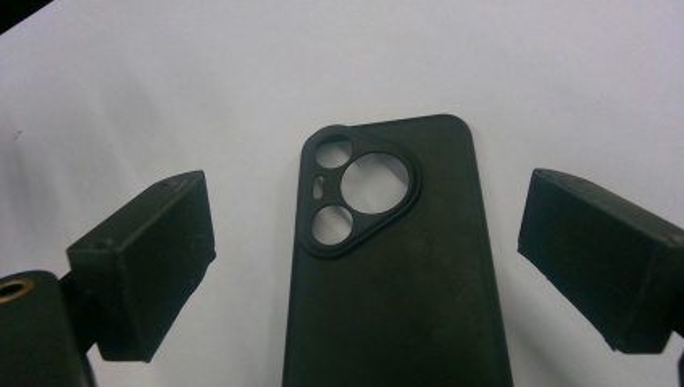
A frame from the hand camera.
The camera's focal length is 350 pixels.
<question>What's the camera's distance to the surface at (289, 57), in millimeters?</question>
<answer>215 mm</answer>
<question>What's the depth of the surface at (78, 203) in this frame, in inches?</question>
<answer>8.0 in</answer>
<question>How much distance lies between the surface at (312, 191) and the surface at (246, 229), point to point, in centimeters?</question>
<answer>3.9 cm</answer>
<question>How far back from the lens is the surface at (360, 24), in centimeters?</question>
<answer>21.2 cm</answer>
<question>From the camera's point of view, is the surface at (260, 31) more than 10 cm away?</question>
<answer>yes</answer>
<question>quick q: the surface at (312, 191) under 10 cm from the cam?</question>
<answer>no</answer>
